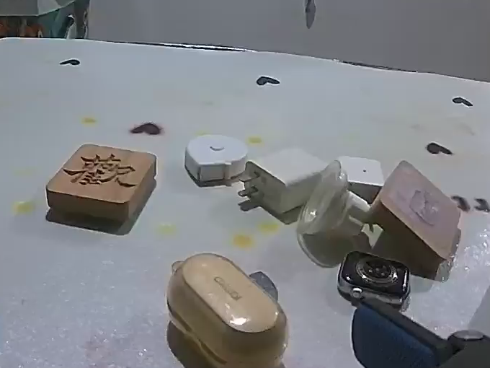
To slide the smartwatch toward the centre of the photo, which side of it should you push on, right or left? Right
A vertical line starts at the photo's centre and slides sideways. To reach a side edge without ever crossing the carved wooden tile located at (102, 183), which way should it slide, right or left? Right
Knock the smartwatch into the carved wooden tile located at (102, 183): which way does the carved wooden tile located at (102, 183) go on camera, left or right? Left
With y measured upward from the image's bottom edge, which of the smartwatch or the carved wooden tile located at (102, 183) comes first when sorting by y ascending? The smartwatch
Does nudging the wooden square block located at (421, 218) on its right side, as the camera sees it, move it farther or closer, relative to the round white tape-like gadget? Closer
